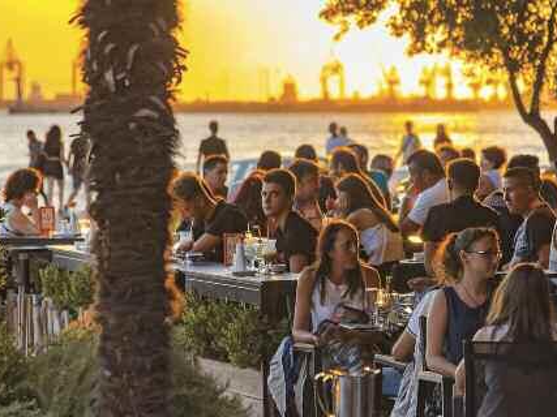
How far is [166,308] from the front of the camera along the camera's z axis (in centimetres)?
591

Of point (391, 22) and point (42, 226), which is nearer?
point (42, 226)

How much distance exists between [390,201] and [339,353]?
12201mm

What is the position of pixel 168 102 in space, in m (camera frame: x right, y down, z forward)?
(-0.35, -0.34, 5.95)

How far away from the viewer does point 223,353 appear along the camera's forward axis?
12046 mm

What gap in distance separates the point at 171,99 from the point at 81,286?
7858mm

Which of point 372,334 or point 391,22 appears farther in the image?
point 391,22

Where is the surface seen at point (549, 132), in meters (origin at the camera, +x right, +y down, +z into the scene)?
(4.08, -1.15, 27.55)

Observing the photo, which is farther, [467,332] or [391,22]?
[391,22]

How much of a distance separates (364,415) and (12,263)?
6633mm

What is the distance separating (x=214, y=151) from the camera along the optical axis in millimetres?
27977

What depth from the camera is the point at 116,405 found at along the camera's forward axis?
5967 millimetres

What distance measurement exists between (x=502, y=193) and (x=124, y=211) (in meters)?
8.21

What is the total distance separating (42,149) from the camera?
3731cm

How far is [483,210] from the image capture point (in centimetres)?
1161

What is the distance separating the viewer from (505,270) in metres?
11.5

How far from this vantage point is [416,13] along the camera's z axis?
2680cm

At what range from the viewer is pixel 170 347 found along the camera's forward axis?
6017mm

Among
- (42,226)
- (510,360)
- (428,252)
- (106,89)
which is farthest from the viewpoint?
(42,226)

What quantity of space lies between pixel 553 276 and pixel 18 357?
4.52m

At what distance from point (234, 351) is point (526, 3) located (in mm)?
15516

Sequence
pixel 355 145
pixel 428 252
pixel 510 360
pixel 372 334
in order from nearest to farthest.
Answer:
pixel 510 360
pixel 372 334
pixel 428 252
pixel 355 145

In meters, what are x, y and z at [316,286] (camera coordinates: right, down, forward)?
(0.20, 0.40, 9.57)
